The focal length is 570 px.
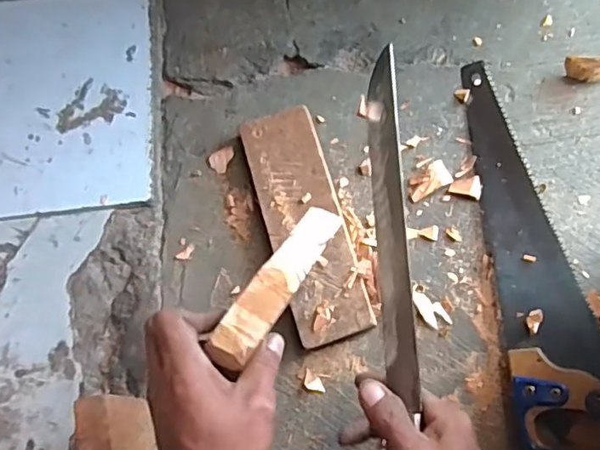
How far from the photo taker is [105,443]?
1.767ft

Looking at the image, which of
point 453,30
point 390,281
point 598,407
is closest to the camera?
point 390,281

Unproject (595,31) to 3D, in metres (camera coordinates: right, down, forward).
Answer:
(0.373, -0.246, 0.663)

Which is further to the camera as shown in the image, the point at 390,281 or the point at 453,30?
the point at 453,30

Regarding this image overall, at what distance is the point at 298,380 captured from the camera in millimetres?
624

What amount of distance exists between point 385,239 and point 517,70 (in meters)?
0.353

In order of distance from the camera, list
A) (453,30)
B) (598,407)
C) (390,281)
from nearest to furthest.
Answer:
1. (390,281)
2. (598,407)
3. (453,30)

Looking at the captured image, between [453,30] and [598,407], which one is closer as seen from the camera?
[598,407]

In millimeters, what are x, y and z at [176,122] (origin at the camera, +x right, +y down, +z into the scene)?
(-136, -122, 748)

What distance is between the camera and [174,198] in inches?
28.57

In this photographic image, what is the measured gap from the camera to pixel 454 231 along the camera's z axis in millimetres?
632

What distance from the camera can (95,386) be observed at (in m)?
0.669

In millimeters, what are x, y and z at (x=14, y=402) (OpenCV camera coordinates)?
(-282, 186, 671)

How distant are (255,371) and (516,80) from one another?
47.8 centimetres

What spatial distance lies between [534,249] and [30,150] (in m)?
0.591

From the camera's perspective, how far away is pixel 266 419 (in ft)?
1.272

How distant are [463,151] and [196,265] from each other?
0.335 metres

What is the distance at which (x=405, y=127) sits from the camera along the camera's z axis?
68.2 centimetres

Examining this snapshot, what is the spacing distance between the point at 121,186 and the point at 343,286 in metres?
0.291

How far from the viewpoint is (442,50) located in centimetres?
70.0

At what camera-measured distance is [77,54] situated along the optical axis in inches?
31.08

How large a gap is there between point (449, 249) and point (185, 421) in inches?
14.03
